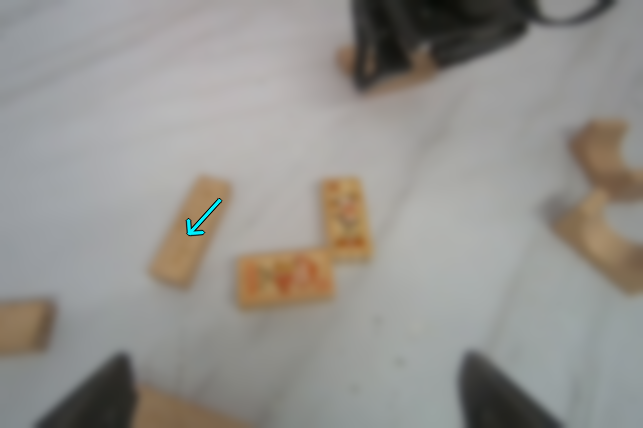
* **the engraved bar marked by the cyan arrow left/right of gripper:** left
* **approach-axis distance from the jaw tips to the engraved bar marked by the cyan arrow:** 12.6 cm
